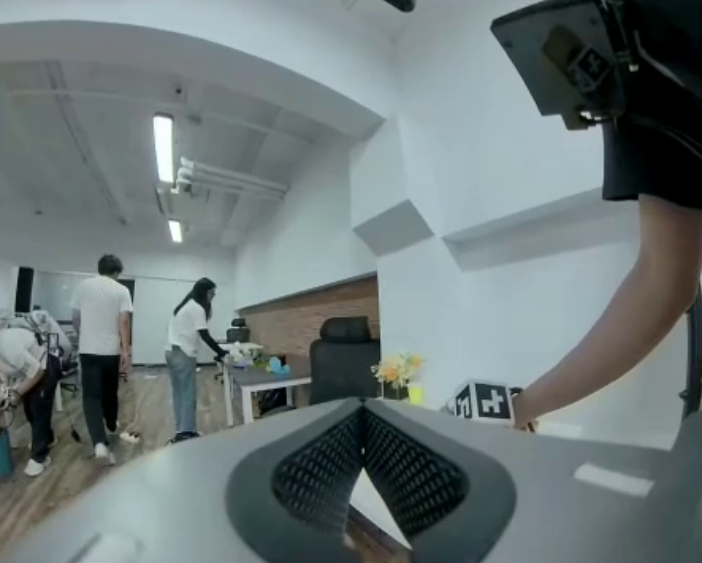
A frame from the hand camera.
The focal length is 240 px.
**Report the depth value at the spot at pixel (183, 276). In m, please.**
Looks like 4.712 metres.

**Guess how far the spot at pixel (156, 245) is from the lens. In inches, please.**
It's 175.1 inches away.

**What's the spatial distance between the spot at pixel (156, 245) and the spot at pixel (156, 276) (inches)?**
roughly 27.6 inches

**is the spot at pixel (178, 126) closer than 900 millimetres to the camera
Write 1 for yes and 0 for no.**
0

